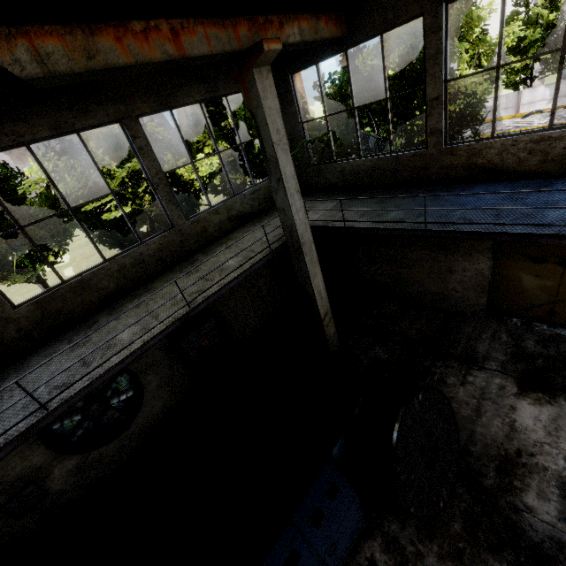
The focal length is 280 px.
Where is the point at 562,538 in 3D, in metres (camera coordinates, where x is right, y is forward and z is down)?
(4.38, 4.45, 4.01)

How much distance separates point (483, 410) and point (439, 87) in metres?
7.23

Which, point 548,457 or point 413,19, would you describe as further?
point 413,19

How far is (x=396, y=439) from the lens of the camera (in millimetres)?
4352

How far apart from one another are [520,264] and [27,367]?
11.4 metres

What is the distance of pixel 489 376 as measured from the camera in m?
6.93

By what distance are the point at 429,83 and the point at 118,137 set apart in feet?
37.7

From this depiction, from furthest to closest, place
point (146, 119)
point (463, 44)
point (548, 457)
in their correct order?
point (146, 119) → point (463, 44) → point (548, 457)

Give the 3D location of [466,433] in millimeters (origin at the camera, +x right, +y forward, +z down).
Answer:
(3913, 6035, 3216)

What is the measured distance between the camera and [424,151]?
23.2ft

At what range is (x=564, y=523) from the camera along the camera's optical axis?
4570 mm

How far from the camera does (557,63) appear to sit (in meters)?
20.7

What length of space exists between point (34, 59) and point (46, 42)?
24 centimetres

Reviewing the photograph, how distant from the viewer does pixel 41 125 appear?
5.40 meters

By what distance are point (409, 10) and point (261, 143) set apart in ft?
13.4

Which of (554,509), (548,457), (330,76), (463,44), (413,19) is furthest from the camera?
(463,44)

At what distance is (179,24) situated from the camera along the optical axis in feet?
13.4

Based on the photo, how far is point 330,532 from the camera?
4.38 meters

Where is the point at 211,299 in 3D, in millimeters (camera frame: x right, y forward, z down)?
(-1503, 5977, 346)

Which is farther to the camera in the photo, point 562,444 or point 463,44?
point 463,44

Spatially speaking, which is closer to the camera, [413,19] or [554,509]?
[554,509]

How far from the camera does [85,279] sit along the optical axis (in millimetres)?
6324

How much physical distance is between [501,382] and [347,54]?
8.85 m
